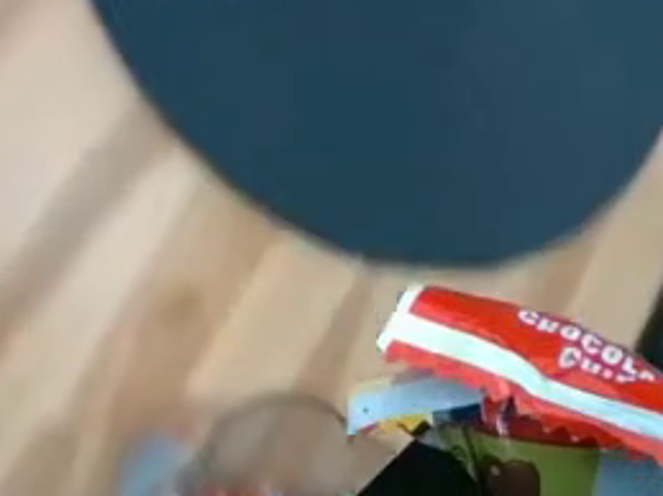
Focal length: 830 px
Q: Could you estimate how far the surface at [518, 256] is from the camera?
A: 0.448 meters
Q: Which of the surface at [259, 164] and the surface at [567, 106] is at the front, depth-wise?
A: the surface at [259, 164]
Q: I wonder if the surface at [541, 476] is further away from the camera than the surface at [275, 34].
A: no
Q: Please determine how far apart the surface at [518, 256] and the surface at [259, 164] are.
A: 0.153 meters
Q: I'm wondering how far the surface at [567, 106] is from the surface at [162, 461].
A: 0.288 meters
